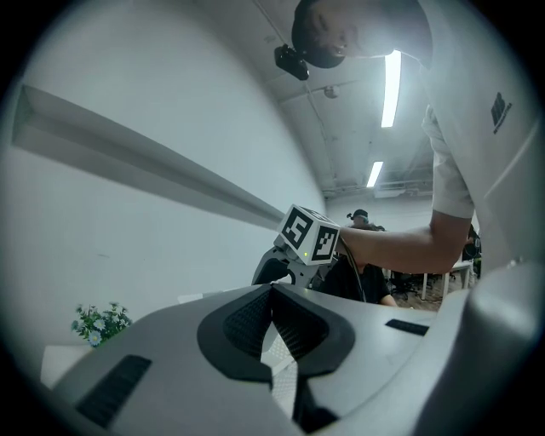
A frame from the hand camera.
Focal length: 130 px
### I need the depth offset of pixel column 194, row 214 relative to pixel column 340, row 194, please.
-3.86 m

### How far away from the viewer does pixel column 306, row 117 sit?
2.09 m

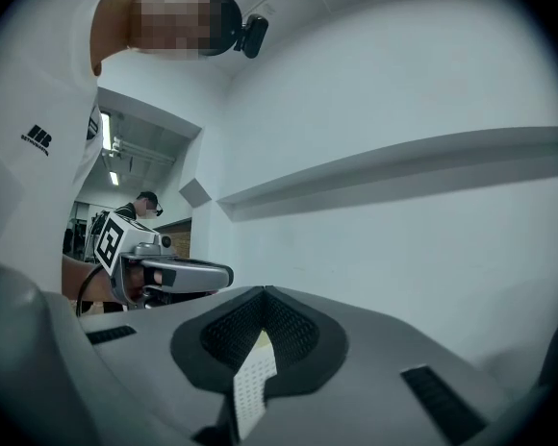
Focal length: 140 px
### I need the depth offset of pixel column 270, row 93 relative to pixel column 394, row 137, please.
0.47 m

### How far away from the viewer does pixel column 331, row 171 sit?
0.66 m

